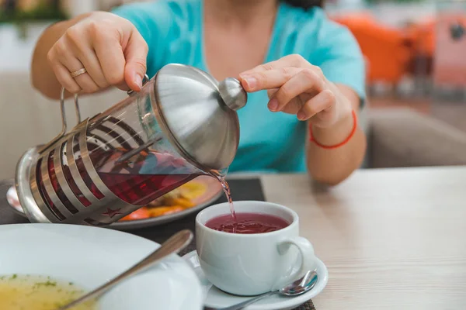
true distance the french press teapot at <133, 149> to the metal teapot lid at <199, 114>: 7.3 cm.
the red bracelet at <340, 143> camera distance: 93.4 cm.
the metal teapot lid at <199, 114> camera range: 62.0 cm.
